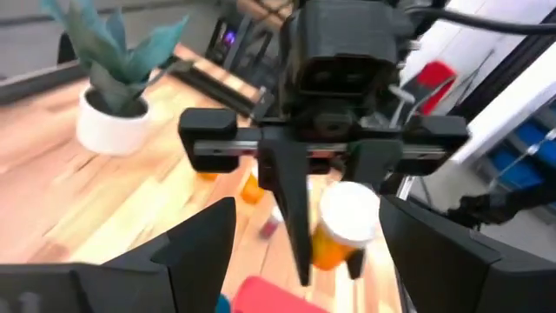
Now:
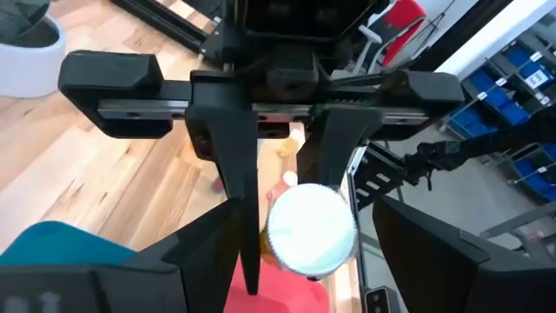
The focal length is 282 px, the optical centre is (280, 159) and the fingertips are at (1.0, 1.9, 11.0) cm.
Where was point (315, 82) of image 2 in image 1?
[350, 123]
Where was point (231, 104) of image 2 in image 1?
[289, 141]
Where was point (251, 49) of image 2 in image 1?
[303, 103]
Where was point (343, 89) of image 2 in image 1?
[372, 129]
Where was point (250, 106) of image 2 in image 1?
[302, 144]
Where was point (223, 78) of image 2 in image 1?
[283, 123]
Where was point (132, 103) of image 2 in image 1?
[217, 142]
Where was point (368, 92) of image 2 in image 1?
[392, 132]
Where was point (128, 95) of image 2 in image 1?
[214, 137]
